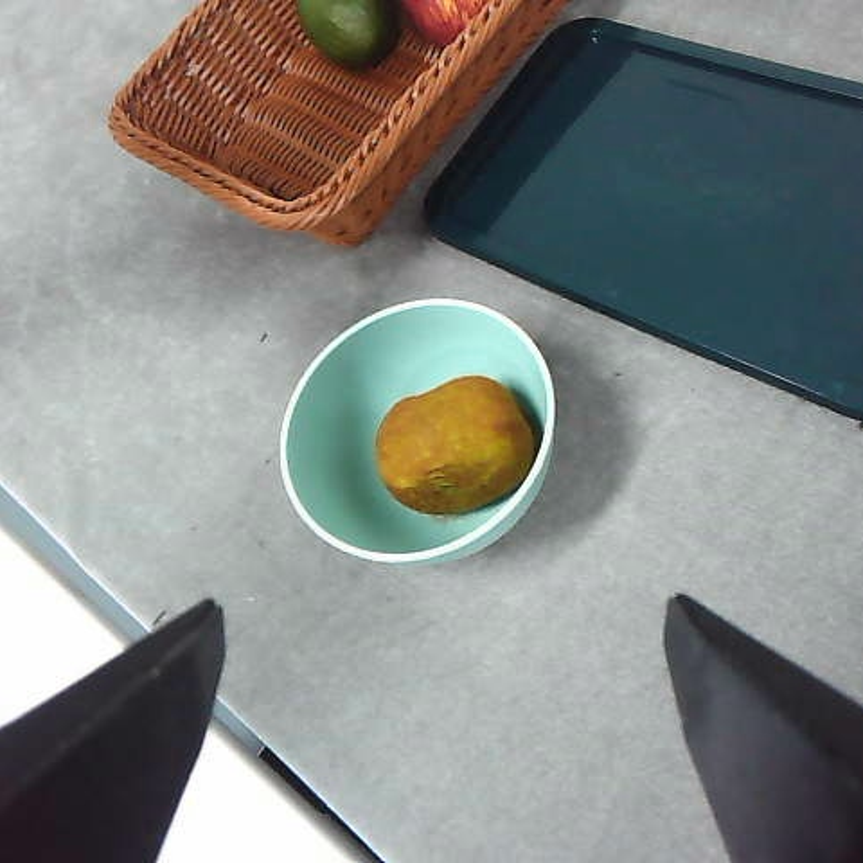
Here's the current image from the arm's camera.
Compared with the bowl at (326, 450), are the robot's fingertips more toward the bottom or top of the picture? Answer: Bottom
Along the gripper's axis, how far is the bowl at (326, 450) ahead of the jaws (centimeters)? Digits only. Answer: 23.5
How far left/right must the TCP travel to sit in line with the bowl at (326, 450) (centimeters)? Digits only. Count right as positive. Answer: -5.4
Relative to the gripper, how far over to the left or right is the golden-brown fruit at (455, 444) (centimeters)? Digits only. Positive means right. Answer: +0.4
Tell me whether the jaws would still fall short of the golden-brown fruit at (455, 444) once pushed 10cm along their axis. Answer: Yes
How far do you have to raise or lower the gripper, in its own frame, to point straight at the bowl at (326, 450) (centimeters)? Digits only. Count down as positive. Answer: +7.0
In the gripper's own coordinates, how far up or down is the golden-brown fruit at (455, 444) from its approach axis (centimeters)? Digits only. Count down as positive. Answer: +5.6
